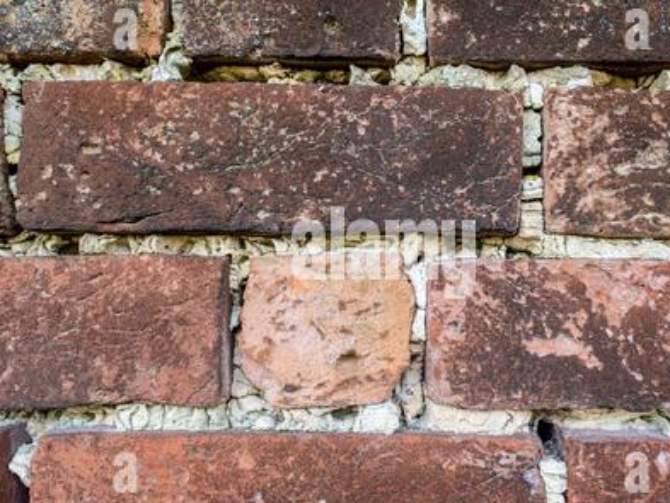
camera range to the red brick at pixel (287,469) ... 333 millimeters
